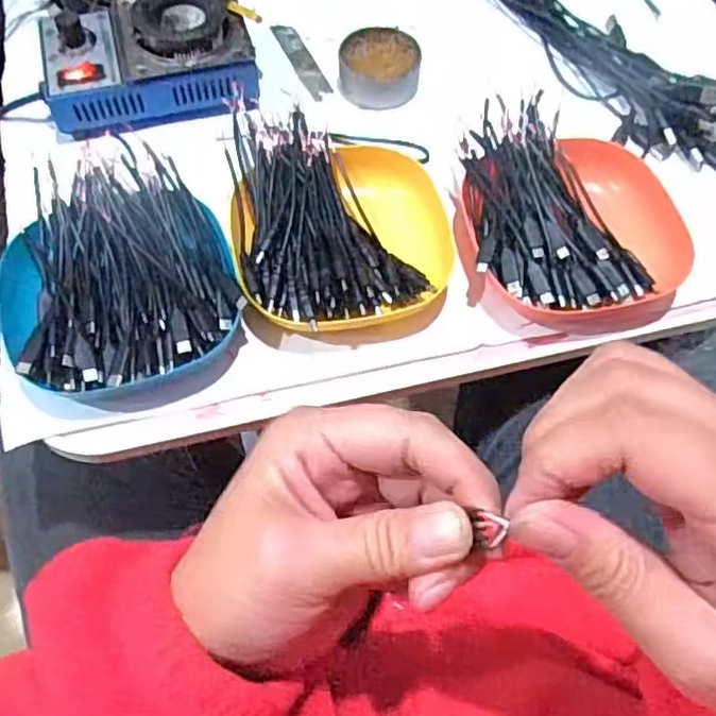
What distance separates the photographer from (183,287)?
42.7 centimetres

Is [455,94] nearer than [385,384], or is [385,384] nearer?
[385,384]

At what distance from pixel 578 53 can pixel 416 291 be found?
27.5 cm

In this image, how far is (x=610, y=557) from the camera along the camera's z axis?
18.6cm

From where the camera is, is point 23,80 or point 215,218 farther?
point 23,80

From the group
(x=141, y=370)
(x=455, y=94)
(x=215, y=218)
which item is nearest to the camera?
(x=141, y=370)

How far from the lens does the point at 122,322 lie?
41.4 cm

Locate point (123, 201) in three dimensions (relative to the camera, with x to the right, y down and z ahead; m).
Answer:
(-0.150, -0.100, 0.447)

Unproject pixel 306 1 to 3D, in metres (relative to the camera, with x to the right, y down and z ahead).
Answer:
(-0.044, -0.306, 0.599)

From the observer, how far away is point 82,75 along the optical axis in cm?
49.2

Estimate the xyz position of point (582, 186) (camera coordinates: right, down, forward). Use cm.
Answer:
(15.3, -11.7, 47.5)

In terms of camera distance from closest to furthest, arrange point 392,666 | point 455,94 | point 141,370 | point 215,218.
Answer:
point 392,666, point 141,370, point 215,218, point 455,94

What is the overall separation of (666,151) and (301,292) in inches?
11.94

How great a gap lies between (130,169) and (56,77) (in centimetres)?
10.8

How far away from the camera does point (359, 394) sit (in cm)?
43.2

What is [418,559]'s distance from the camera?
8.15 inches

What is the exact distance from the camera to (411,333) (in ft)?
1.453

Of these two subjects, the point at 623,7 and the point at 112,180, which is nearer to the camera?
the point at 112,180

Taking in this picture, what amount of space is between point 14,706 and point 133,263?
26.6 centimetres

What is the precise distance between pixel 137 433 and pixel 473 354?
0.210 m

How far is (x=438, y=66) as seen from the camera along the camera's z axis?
564 millimetres

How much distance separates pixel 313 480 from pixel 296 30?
0.478 metres

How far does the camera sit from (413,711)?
287 mm
